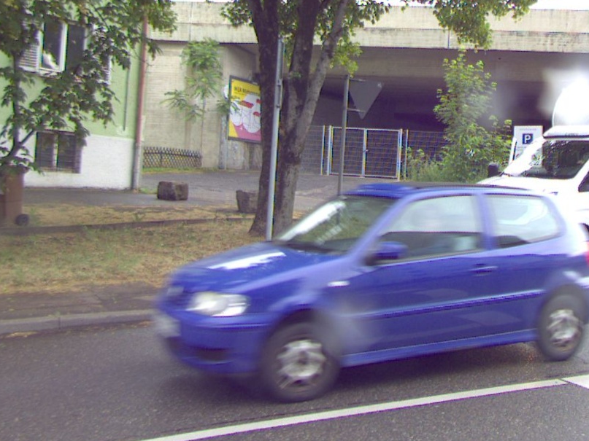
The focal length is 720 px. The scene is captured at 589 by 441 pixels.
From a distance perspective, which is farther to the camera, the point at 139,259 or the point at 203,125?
the point at 203,125

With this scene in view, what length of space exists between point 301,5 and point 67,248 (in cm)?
497

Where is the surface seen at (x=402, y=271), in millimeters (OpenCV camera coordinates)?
(794, 356, 5216)

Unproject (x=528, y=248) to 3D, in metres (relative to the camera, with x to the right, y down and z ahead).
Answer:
(1.91, 0.22, 5.73)

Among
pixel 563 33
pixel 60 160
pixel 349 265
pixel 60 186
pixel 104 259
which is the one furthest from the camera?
pixel 563 33

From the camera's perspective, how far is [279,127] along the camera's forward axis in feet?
39.3

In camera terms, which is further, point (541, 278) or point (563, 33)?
point (563, 33)

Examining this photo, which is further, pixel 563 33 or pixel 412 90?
pixel 412 90

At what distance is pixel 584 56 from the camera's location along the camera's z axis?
30836mm

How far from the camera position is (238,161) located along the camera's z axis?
3450 cm

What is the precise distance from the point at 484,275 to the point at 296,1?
23.3 feet

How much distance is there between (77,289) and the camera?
8627 millimetres

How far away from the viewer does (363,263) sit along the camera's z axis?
514cm

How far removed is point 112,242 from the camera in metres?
11.1

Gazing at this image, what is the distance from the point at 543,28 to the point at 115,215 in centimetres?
2248

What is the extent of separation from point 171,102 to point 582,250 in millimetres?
28922

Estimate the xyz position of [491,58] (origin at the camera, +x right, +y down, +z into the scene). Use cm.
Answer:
(908, -715, 3200)

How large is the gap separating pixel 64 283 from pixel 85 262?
0.89 metres

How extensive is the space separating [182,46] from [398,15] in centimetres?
961

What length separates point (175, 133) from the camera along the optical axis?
33290 millimetres

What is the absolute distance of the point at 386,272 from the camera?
5.09 m

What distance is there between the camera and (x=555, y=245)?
581 cm

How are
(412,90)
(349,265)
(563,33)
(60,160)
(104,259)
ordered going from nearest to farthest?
1. (349,265)
2. (104,259)
3. (60,160)
4. (563,33)
5. (412,90)
